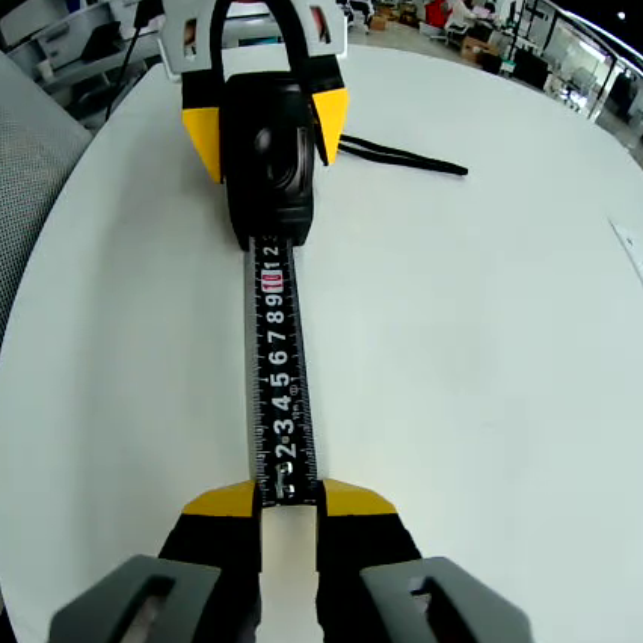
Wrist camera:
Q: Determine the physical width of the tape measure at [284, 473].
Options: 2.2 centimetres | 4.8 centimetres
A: 2.2 centimetres
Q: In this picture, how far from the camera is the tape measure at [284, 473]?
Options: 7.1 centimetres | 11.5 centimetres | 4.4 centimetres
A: 11.5 centimetres
